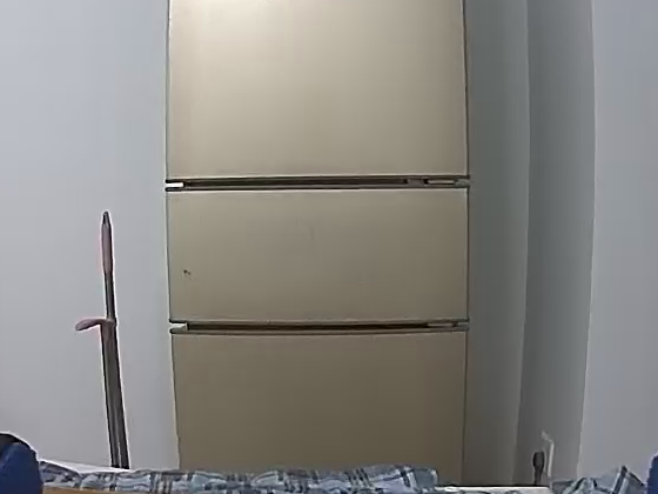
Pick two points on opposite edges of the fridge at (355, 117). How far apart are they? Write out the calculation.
Actual span ≈ 51.5 cm
Opposite edges: (168, 116), (465, 119)
Span in pixels = √((465 - 168)² + (119 - 116)²) = 297 px
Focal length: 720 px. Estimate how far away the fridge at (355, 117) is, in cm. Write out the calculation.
Distance from the camera = focal length × actual span / span in pixels = 720 × 51.5 / 297 = 124.8 cm
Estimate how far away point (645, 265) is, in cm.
132.3
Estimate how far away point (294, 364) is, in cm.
125.1
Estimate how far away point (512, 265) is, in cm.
177.9
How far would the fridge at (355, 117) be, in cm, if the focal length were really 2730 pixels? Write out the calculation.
Distance from the camera = focal length × actual span / span in pixels = 2730 × 51.5 / 297 = 473.4 cm
